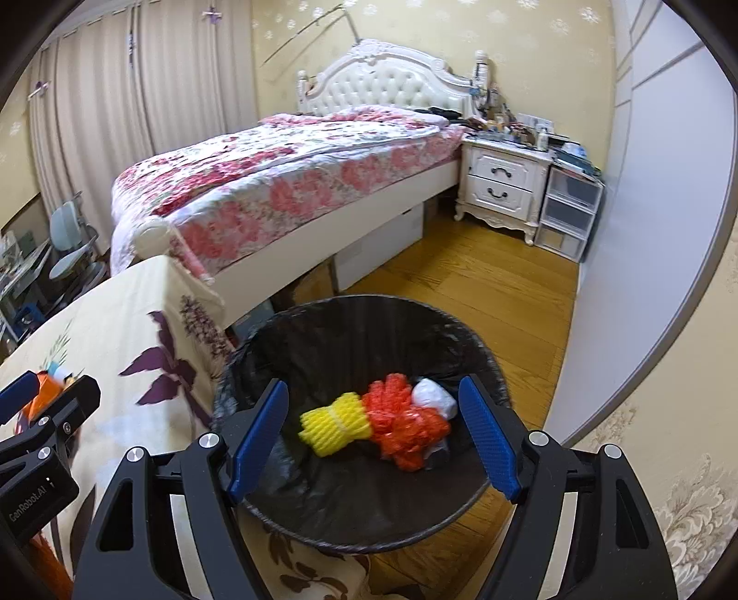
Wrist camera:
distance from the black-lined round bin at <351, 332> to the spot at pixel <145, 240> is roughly 484 millimetres
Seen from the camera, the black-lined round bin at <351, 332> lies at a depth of 333 millimetres.
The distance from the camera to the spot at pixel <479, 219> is 1743 millimetres.
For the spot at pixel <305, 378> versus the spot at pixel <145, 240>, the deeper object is the spot at pixel <145, 240>.
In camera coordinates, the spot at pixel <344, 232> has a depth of 999 millimetres.
